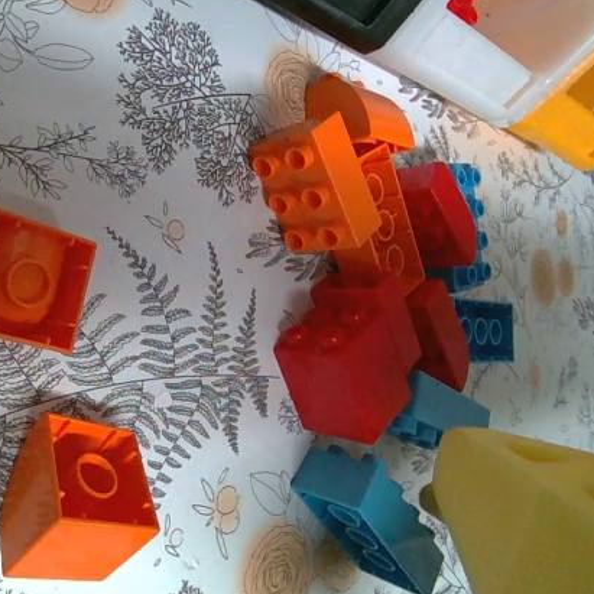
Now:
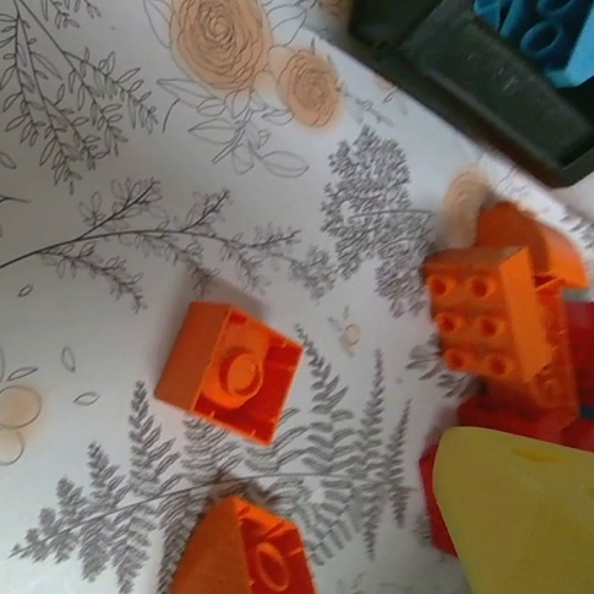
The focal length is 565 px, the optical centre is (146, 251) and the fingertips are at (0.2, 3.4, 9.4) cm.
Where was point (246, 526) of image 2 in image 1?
[68, 440]
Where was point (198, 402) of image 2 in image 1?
out of view
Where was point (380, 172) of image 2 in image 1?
[184, 57]
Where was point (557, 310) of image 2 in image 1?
[391, 175]
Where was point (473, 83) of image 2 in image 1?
out of view
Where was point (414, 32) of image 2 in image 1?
out of view
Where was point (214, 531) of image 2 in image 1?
[38, 452]
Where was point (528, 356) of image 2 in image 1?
[355, 221]
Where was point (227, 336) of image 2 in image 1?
out of view
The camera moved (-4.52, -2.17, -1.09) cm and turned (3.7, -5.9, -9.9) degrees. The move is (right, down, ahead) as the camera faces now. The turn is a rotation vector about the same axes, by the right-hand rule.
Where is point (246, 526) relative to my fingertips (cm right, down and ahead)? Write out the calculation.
Match in image 1: (68, 440)
Lens distortion: small
With the camera's turn undone = (68, 440) rotated by (-3.7, 5.9, 9.9) degrees = (91, 467)
Parallax in x = 91 - 246 = -155 px
Pixels from centre = 91 - 146 = -55 px
Depth = (focal length × move right - pixels from centre × move ahead) / parallax = (565 × (-4.52) - (-55) × (-1.09)) / (-155) = (-2553.8 - 59.95) / (-155) = -2613.75 / (-155) = 16.9 cm
Right of the camera = (x - centre x) × depth / focal length = (246 - 146) × 16.9 / 565 = 3.0 cm
Down from the camera = (y - centre y) × depth / focal length = (526 - 251) × 16.9 / 565 = 8.2 cm
Offset = (right, down, depth) - fingertips = (3.0, 8.2, 16.9) - (0.2, 3.4, 9.4) = (2.8, 4.8, 7.5) cm
Is that point where the fingertips would close? no
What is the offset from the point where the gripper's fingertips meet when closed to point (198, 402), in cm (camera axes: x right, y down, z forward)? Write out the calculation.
Match in image 1: out of view, so can't triangulate
Estimated depth ≈ 15.4 cm
Right of the camera = (x - centre x) × depth / focal length = (198 - 146) × 15.4 / 565 = 1.4 cm
Down from the camera = (y - centre y) × depth / focal length = (402 - 251) × 15.4 / 565 = 4.1 cm
Offset = (right, down, depth) - fingertips = (1.4, 4.1, 15.4) - (0.2, 3.4, 9.4) = (1.2, 0.7, 6.0) cm
Is that point where the fingertips would close? no
